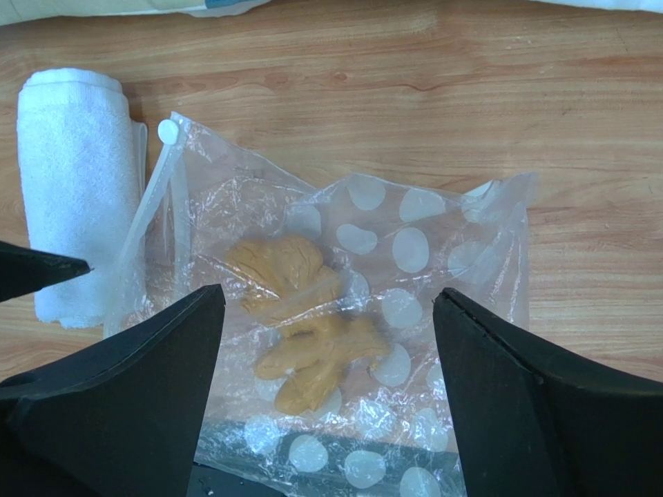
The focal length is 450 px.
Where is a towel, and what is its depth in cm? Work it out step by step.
Position in the image: (79, 137)
Opposite edges: (81, 70), (81, 326)
Size in pixels = 326 − 70 = 256 px
Actual size ≈ 18.4 cm
Depth = focal length × actual size ÷ size in pixels = 450 × 18.4 ÷ 256 = 32.3 cm
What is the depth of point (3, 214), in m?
0.41
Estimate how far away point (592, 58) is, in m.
0.28
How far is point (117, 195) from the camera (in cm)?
32.1
